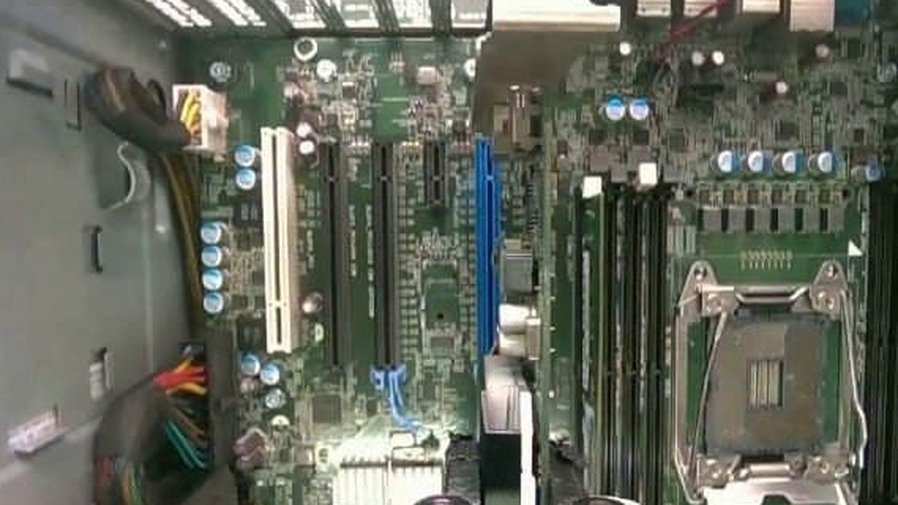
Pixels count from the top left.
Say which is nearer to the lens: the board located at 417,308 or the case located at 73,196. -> The case.
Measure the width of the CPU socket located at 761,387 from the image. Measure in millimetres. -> 79 mm.
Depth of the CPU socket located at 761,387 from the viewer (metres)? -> 0.259 m.
